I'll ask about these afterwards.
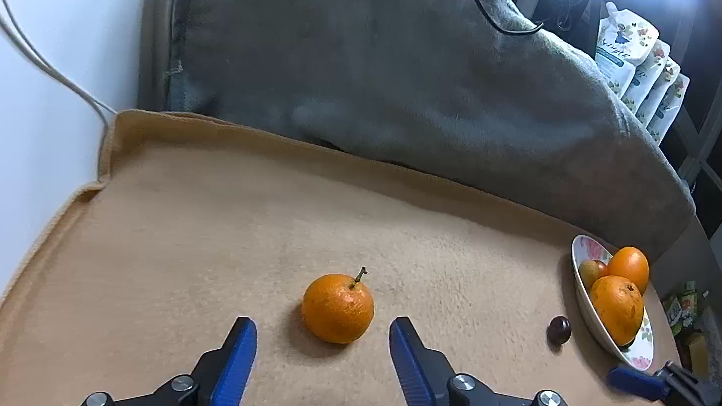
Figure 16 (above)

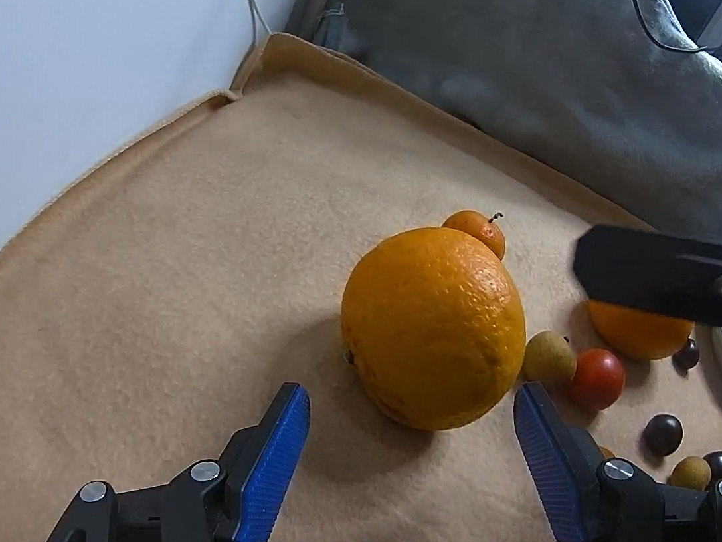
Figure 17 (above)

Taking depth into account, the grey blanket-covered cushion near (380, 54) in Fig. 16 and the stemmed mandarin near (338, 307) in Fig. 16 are 0.179 meters apart.
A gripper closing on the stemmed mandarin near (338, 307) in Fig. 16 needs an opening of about 0.036 meters.
